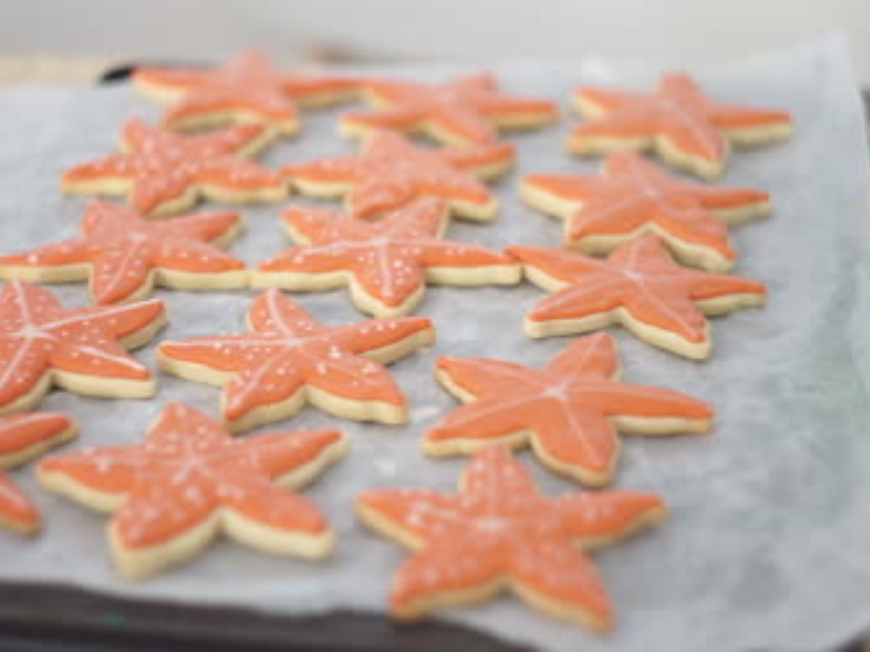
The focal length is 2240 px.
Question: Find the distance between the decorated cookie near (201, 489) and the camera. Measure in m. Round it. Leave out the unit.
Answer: 0.64

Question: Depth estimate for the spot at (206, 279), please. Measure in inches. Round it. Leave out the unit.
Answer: 31

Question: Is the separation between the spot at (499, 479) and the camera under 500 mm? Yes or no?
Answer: No

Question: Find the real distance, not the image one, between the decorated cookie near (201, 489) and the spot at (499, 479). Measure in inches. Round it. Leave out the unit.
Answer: 3

